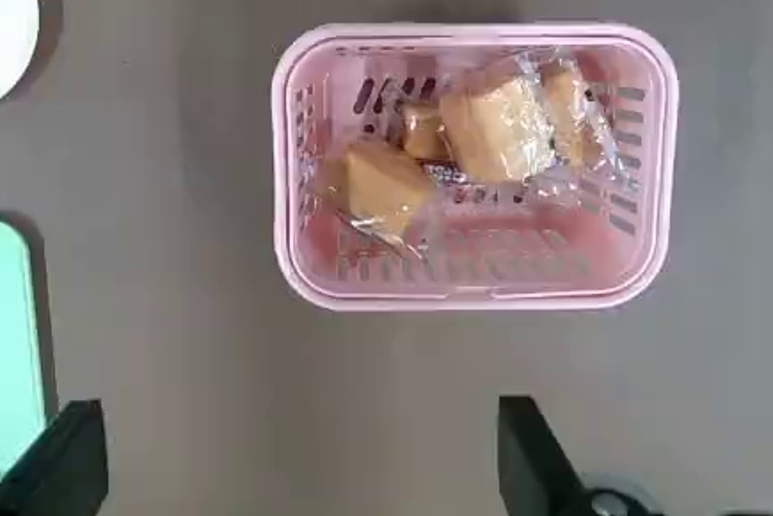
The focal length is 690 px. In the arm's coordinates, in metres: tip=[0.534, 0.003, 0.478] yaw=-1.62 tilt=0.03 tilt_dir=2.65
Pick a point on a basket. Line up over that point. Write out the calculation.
Basket: pixel (468, 264)
Where the gripper would land: (342, 161)
Error right in the image ≈ 0.099 m
Error up in the image ≈ -0.086 m
Image right, in the arm's axes = (cos(yaw), sin(yaw)) = (cos(-1.62), sin(-1.62)) = (-0.049, -0.999)
Image up, in the arm's axes = (-sin(yaw), cos(yaw)) = (0.999, -0.049)
Move = error right · image right + error up · image up = 0.099 · (-0.049, -0.999) + (-0.086) · (0.999, -0.049) = (-0.091, -0.095) m
New position = tip + move = (0.534, 0.003) + (-0.091, -0.095) = (0.443, -0.092) m
Distance to move = √((-0.091)² + (-0.095)²) = 0.132 m
Lined up before the move (within 0.02 m)? 0.132 ≥ 0.02, so no
